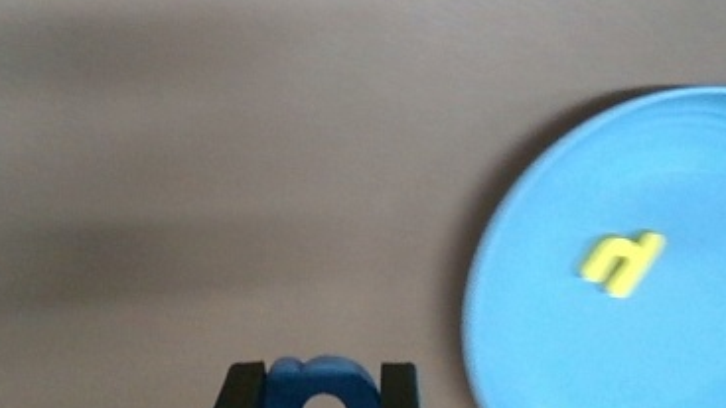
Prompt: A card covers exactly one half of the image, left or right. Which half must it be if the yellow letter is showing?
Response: Left

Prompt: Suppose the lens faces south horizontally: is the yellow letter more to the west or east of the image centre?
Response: West

